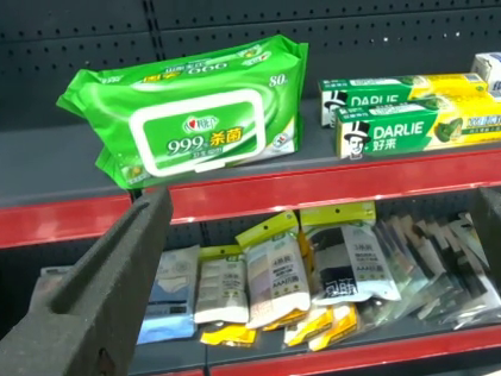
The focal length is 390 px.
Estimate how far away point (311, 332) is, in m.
0.737
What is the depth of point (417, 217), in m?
0.961
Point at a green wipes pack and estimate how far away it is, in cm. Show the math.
Pixel: (193, 113)
Endpoints: (95, 131), (300, 95)
Size in pixels = √((300 − 95)² + (131 − 95)²) = 208 px
Physical size ≈ 18.9 cm
Distance from the camera = focal length × physical size ÷ size in pixels = 390 × 18.9 ÷ 208 = 35.4 cm
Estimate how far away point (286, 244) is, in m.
0.797
